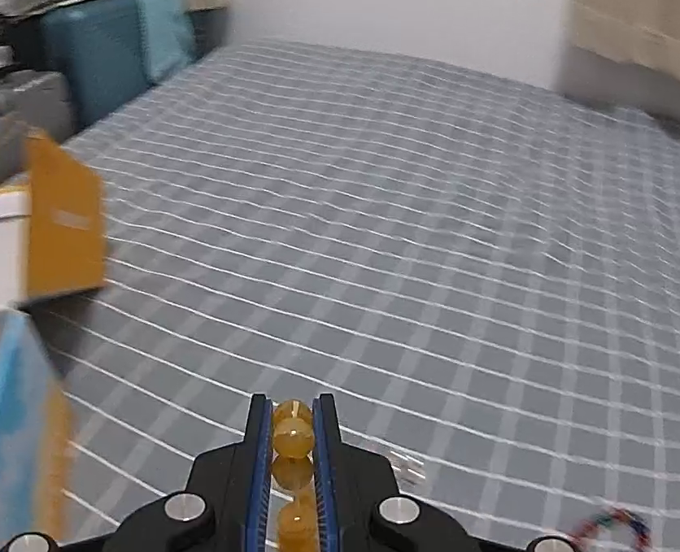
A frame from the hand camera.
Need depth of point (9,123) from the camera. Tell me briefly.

Somewhere near 725 mm.

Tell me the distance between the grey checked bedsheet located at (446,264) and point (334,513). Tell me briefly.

Estimated: 515 mm.

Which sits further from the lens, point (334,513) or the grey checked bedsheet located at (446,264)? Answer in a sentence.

The grey checked bedsheet located at (446,264) is the farther one.

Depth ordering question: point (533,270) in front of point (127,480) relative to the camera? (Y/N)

N.

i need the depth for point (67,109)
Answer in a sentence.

It's roughly 847 mm from the lens.

